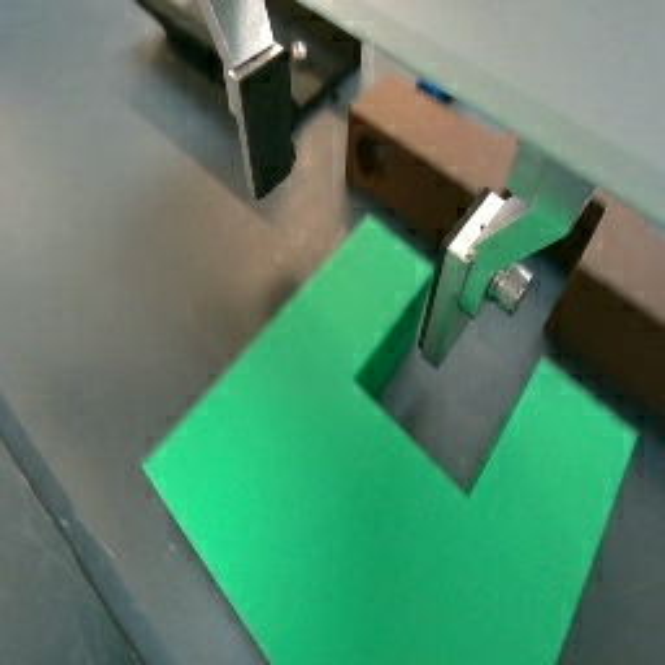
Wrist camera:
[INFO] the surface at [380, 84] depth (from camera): 18.9 centimetres
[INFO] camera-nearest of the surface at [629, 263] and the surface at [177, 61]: the surface at [629, 263]
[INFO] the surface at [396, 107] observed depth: 18.1 centimetres
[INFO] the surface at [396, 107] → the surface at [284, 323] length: 10.0 centimetres
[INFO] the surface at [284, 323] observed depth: 13.1 centimetres
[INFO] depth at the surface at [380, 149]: 19.6 centimetres
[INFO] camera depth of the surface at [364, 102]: 18.3 centimetres
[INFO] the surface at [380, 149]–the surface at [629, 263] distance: 10.9 centimetres
